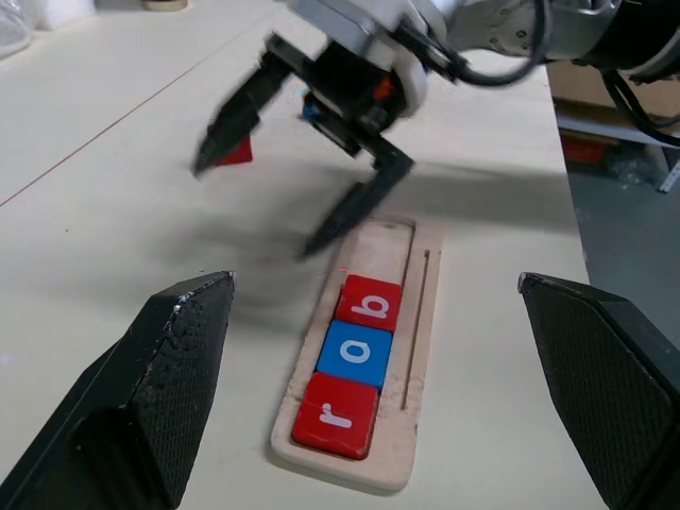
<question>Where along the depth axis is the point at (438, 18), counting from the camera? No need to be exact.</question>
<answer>Looks like 21 cm.</answer>
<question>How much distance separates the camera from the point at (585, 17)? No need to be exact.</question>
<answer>I'd say 25 cm.</answer>
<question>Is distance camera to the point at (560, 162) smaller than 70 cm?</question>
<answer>Yes</answer>
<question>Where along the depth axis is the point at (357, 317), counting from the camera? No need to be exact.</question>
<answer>23 cm from the camera.</answer>
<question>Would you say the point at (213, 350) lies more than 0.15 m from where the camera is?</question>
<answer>No</answer>
